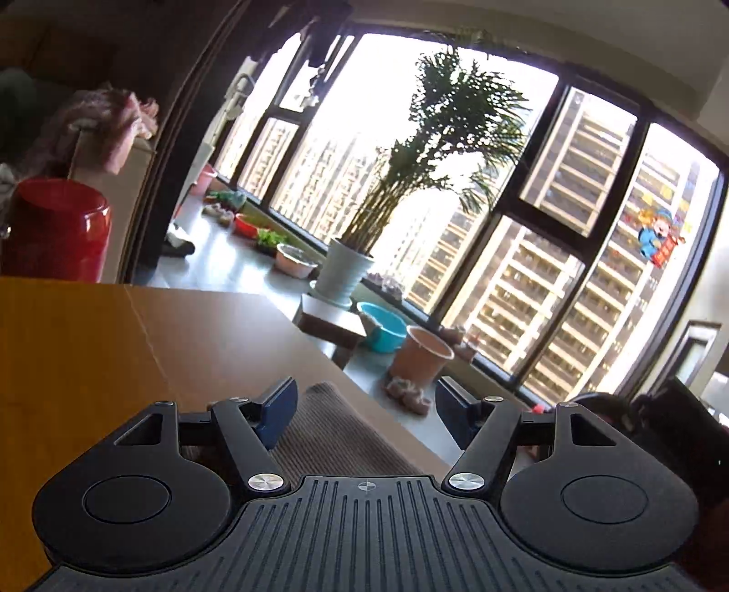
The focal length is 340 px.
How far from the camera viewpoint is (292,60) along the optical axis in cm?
287.2

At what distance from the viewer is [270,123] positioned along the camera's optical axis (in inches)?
122.49

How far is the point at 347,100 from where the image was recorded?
8.559 feet

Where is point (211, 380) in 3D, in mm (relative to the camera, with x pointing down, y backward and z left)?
(83, -328, 162)

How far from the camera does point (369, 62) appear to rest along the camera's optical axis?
2.47 m

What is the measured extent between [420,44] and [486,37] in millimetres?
665

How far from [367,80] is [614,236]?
7.475 feet

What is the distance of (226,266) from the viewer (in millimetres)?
1987

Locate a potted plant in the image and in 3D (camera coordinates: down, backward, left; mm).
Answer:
[346,273], at (-172, -2086, 121)

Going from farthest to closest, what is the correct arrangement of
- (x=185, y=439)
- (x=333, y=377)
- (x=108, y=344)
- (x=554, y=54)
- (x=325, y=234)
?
(x=325, y=234), (x=554, y=54), (x=333, y=377), (x=108, y=344), (x=185, y=439)

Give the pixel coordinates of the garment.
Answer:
(332, 437)

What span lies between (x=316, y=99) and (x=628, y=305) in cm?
295.6

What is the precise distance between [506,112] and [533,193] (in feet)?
1.80

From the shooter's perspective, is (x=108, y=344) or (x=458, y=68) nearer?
(x=108, y=344)

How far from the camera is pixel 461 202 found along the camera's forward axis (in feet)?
6.80

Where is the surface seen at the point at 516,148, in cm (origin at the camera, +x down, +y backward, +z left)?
(-94.8, -181.9, -93.3)

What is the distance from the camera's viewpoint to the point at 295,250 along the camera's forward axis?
8.468ft

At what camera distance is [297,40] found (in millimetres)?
2771

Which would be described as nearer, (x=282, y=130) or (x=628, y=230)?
(x=628, y=230)
